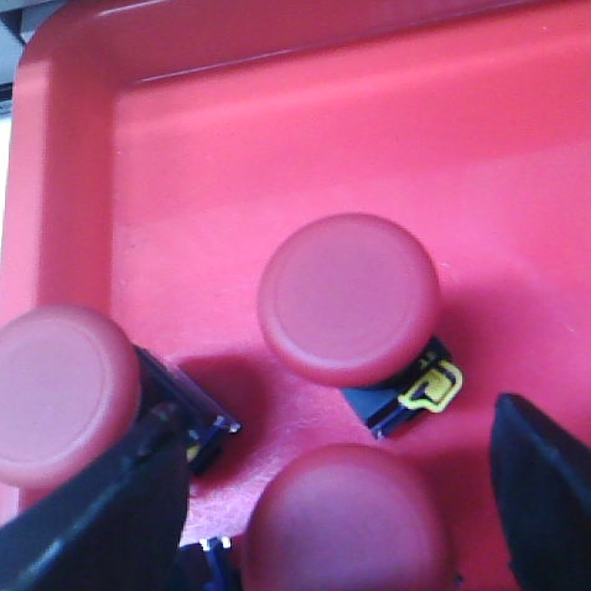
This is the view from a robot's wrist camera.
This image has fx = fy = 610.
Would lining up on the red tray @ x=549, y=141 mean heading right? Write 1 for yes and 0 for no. 1
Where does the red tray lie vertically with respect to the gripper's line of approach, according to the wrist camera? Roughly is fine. Up 4 cm
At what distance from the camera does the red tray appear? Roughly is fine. Roughly 22 cm
